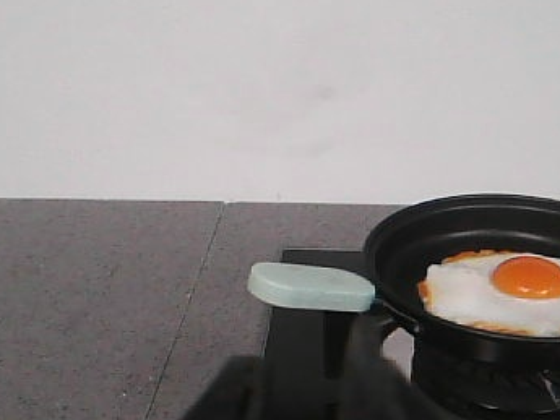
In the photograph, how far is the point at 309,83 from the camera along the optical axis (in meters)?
0.684

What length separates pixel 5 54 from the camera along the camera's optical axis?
0.693 metres

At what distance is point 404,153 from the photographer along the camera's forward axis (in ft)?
2.311

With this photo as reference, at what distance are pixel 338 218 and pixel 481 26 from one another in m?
0.201

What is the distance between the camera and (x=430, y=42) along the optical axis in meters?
0.660

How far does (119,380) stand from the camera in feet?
1.623

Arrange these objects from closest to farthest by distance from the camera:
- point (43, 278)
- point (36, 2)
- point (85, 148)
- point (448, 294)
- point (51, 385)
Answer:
point (448, 294)
point (51, 385)
point (43, 278)
point (36, 2)
point (85, 148)

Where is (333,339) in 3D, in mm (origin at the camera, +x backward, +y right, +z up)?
(-442, 30, -73)

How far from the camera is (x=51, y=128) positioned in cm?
72.1

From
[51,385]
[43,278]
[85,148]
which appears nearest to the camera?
[51,385]

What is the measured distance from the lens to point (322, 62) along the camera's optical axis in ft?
2.214

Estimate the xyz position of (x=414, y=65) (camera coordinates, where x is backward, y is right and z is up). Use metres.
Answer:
(-0.669, 0.114, 0.122)

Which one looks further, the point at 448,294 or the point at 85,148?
the point at 85,148

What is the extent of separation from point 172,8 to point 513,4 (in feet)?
0.910

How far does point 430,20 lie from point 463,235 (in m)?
0.227

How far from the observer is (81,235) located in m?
0.681

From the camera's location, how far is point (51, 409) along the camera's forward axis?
470mm

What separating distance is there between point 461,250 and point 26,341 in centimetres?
29.2

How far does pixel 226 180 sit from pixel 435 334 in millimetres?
378

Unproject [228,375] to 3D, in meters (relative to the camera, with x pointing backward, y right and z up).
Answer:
(-0.109, -0.007, -0.023)

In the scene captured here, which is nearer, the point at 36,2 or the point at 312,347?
the point at 312,347

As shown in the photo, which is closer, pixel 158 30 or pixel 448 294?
pixel 448 294

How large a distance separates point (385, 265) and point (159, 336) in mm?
173
